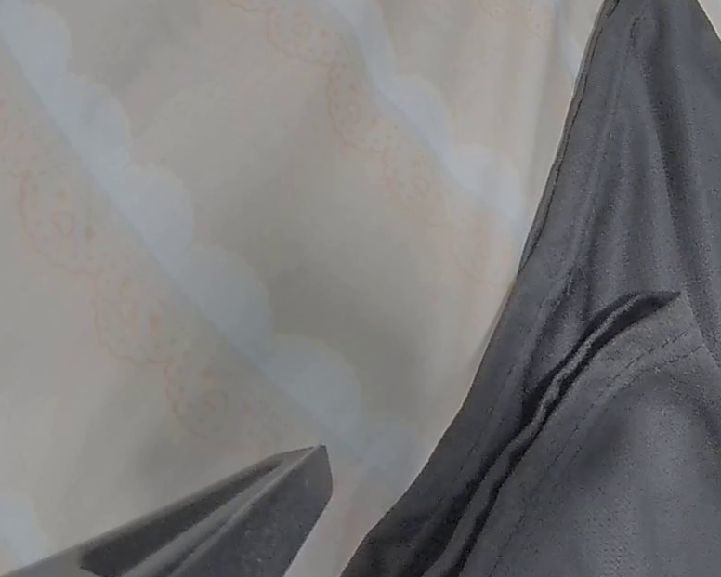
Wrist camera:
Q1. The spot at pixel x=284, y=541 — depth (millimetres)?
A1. It's roughly 90 millimetres from the lens.

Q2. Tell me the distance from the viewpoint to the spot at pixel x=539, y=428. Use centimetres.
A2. It's about 13.5 centimetres away.

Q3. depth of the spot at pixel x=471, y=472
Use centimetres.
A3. Estimated at 13.1 centimetres.

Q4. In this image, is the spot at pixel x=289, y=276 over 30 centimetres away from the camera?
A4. no

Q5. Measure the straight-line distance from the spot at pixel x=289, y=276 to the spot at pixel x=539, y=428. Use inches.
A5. Just about 3.2 inches.

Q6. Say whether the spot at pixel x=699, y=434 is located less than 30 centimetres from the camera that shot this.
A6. yes

